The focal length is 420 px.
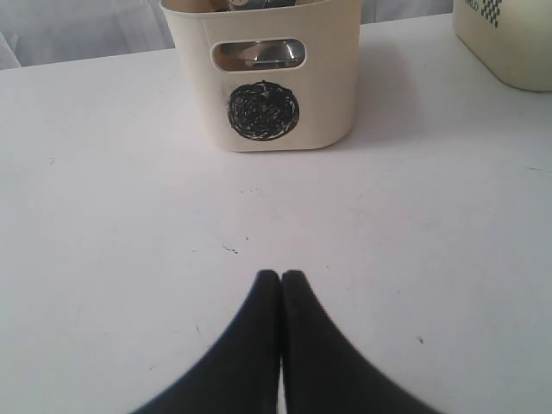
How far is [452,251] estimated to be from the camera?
1.008ft

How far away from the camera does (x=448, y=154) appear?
1.303ft

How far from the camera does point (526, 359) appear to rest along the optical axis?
0.240m

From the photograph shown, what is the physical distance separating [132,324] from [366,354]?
154 mm

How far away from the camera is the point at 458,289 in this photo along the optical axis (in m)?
0.282

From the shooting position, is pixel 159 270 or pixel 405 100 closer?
pixel 159 270

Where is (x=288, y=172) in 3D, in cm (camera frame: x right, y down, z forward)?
(1.3, -1.5, 40.4)

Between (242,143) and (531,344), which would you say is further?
(242,143)

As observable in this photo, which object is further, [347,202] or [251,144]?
[251,144]

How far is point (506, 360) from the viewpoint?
0.241 m

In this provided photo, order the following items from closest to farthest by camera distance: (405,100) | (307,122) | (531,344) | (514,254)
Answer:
(531,344), (514,254), (307,122), (405,100)

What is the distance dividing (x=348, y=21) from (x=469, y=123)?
7.00 inches

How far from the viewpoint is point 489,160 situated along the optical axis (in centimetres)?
38.4

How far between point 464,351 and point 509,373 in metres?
0.024

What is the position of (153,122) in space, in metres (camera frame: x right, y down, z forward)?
(-0.145, -0.079, 0.511)

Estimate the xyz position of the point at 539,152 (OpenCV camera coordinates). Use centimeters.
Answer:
(23.9, -3.2, 38.7)

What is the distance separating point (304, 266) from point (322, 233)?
37 mm

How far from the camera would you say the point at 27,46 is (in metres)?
0.754

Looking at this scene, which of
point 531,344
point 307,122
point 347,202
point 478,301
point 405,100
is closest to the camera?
point 531,344

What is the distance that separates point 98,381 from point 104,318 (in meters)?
0.046

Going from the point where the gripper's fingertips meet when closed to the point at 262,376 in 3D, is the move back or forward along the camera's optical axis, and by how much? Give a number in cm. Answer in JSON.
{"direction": "back", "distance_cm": 5.1}

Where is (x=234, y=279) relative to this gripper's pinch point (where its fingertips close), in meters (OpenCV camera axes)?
(-0.031, 0.035, 0.188)

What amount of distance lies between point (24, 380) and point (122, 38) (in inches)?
24.63

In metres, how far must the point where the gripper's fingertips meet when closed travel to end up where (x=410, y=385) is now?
0.157

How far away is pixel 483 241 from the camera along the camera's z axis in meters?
0.312

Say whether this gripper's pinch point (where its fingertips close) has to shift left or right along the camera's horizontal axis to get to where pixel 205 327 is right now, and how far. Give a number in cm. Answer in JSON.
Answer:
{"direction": "left", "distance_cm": 4.7}

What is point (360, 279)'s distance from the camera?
29.6cm
